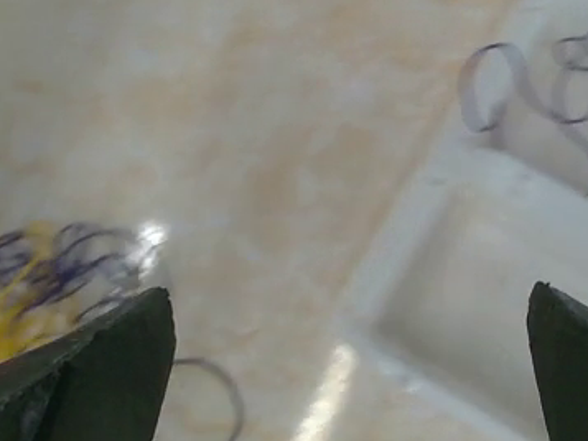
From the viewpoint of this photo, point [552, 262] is 38 cm away.
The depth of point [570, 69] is 40 cm.
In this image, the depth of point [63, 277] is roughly 45 cm.
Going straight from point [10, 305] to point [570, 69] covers 40 cm.
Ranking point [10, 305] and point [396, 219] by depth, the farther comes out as point [10, 305].
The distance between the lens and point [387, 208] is 42 cm.
